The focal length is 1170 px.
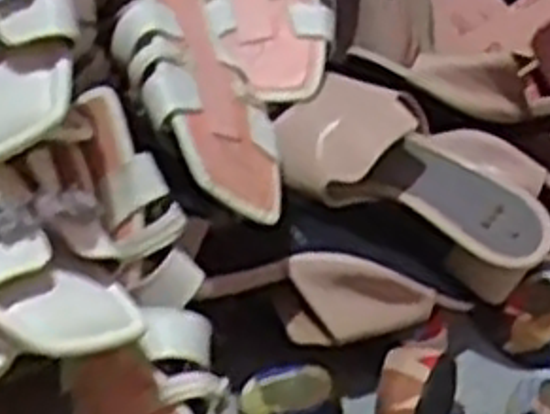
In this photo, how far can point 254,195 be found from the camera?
0.665 metres

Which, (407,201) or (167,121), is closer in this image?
(167,121)

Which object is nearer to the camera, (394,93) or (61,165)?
(61,165)

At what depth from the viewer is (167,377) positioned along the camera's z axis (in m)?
0.606

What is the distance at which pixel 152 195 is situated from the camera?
61.5cm

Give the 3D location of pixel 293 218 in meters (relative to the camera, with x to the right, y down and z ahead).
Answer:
(0.012, 0.007, 0.718)

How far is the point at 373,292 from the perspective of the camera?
0.704 m

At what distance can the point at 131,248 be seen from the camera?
61.4 centimetres

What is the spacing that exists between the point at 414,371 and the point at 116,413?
0.567ft

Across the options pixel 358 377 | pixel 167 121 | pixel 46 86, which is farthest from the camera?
pixel 358 377

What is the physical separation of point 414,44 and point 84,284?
0.365 metres

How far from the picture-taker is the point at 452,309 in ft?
2.406

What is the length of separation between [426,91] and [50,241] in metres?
0.285

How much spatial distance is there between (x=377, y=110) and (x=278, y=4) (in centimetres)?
9.7

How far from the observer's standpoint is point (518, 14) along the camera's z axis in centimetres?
84.6

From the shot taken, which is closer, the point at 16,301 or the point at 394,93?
the point at 16,301

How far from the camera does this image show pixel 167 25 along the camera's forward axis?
0.690 meters

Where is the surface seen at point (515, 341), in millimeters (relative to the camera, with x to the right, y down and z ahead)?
(152, 85, 732)

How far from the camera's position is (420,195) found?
28.05 inches

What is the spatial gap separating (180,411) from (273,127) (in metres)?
0.191

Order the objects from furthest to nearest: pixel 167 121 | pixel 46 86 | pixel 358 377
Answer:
pixel 358 377
pixel 167 121
pixel 46 86

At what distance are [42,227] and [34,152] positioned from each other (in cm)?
4.8

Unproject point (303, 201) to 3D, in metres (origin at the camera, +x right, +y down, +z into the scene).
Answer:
(0.017, -0.003, 0.713)
